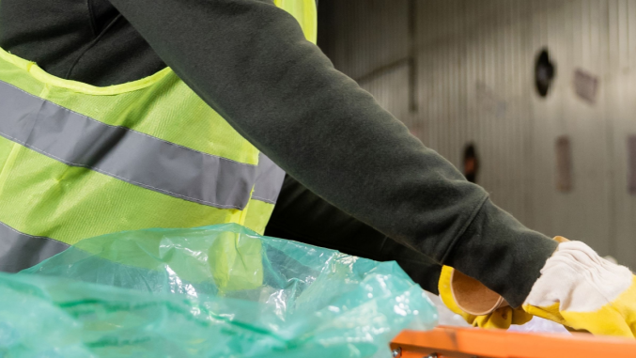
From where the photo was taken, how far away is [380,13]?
703cm

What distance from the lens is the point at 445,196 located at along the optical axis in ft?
2.26

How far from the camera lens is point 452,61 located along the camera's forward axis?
5.89 m

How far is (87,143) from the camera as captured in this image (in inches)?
33.5

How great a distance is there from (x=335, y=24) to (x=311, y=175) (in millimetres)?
7513

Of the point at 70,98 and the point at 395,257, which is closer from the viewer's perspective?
the point at 70,98

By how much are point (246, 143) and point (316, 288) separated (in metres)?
0.28

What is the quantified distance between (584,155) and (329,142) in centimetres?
420

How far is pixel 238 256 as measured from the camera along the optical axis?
31.8 inches

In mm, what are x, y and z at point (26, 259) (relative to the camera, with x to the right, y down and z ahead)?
(-353, 99, 866)

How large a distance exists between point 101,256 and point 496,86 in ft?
16.2

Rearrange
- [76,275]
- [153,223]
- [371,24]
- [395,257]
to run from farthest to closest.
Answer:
[371,24], [395,257], [153,223], [76,275]

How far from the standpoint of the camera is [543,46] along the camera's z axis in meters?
4.84

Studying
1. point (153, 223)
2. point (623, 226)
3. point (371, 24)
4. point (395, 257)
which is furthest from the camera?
point (371, 24)

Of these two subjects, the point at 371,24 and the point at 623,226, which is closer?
the point at 623,226

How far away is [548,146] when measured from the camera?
4818 millimetres

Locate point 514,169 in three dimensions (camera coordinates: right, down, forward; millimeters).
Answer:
(1497, -72, 5160)

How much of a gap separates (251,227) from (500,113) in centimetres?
448

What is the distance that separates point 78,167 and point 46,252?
0.37 ft

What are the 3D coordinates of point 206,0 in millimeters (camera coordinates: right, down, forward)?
(-113, -181, 712)

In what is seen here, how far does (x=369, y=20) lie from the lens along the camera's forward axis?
724cm

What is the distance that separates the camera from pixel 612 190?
428 cm

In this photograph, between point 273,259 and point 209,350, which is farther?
point 273,259
